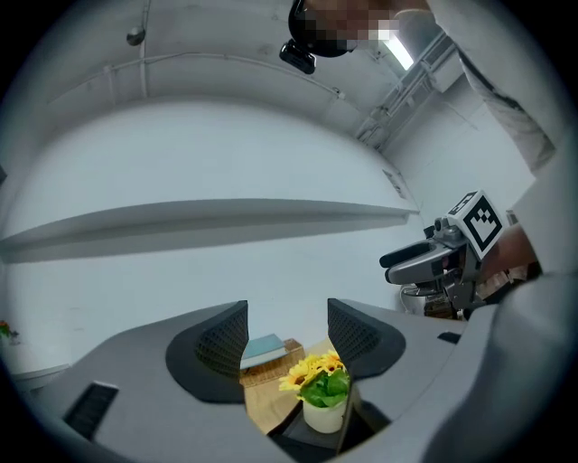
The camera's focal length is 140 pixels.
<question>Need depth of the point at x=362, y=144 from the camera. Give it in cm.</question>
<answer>213.9</answer>
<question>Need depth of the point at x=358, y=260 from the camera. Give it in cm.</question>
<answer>98.0</answer>
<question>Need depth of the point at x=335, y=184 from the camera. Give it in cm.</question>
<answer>100.8</answer>
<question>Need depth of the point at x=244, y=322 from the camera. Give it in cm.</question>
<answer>8.7</answer>
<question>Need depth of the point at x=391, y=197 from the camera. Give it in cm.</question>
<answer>147.5</answer>
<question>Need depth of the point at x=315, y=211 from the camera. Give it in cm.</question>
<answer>94.4</answer>
